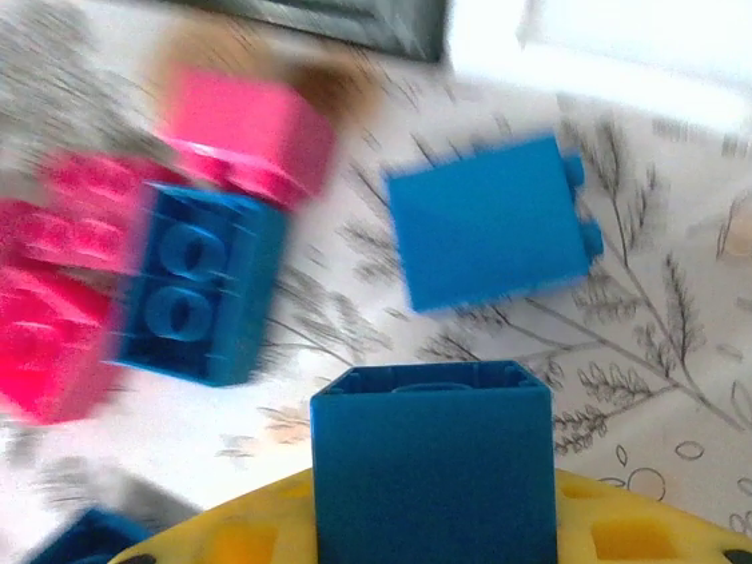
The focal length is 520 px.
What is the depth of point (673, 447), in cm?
13.0
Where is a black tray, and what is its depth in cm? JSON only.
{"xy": [393, 15], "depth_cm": 11.4}
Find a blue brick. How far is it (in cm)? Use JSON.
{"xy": [99, 536], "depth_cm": 13.8}
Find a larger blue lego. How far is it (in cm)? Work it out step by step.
Position in the image: (488, 229)
Endpoints: (398, 247), (574, 205)
Span in pixels = √((574 - 398)² + (247 - 205)²) = 181 px
Physical span ≈ 3.8 cm
Depth = focal length · physical span / span in pixels = 520 · 3.8 / 181 = 10.9 cm
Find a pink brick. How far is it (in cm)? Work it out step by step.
Position in the image: (245, 135)
Endpoints: (176, 110), (329, 162)
Span in pixels = √((329 - 176)² + (162 - 110)²) = 162 px
Physical span ≈ 3.9 cm
Depth = focal length · physical span / span in pixels = 520 · 3.9 / 162 = 12.5 cm
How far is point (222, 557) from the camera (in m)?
0.065
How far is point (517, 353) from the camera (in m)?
0.138
